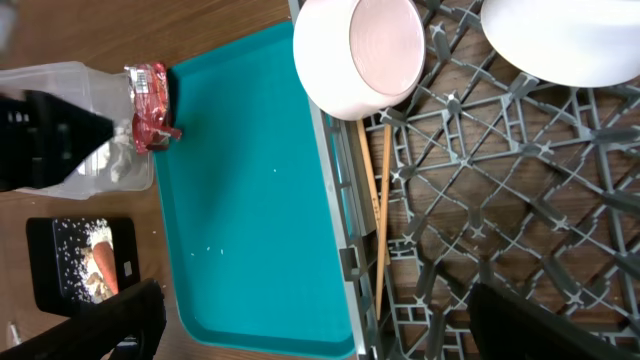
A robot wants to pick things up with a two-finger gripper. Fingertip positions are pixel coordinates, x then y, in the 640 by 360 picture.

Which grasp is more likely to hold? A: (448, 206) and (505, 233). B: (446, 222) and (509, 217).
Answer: B

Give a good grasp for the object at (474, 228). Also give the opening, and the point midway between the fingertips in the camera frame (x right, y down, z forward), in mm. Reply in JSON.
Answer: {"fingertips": [[457, 224], [496, 215]], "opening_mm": 36, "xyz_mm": [157, 41, 317]}

